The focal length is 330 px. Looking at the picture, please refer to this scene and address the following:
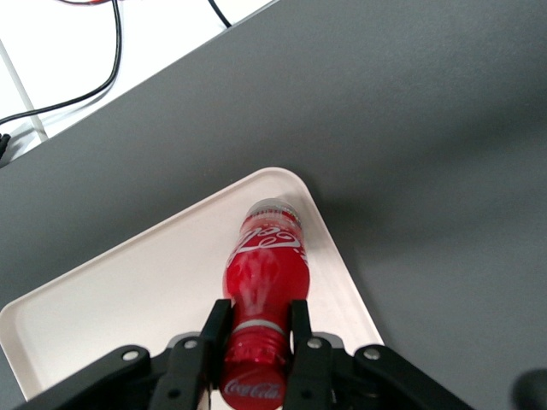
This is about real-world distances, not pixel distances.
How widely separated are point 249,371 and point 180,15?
331 mm

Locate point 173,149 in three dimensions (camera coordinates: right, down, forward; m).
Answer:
(-0.100, -0.054, 0.318)

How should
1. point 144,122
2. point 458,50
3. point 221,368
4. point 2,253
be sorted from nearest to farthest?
point 221,368
point 458,50
point 144,122
point 2,253

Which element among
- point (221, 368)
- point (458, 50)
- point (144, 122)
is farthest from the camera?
point (144, 122)

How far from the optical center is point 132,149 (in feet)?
1.068

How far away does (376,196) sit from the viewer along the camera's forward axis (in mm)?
290

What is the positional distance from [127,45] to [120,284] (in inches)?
9.56

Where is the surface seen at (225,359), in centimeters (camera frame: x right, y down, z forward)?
(-1.9, 5.6, 12.0)

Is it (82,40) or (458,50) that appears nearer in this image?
(458,50)

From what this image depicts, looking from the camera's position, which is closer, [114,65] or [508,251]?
[508,251]

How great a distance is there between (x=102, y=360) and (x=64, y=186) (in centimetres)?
30.1

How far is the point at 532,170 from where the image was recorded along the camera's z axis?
268 millimetres

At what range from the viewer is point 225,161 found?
31.1cm

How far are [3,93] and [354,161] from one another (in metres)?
0.379

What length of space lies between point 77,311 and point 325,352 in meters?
0.338

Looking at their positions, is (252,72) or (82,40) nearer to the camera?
(252,72)

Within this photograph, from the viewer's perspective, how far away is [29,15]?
13.62 inches

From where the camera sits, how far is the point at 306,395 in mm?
77

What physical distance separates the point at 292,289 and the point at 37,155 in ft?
1.088

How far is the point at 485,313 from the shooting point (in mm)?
280

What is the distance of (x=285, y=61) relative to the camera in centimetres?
29.6

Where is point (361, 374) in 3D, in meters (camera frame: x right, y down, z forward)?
(0.025, 0.051, 0.098)

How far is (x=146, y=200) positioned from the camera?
1.070 ft
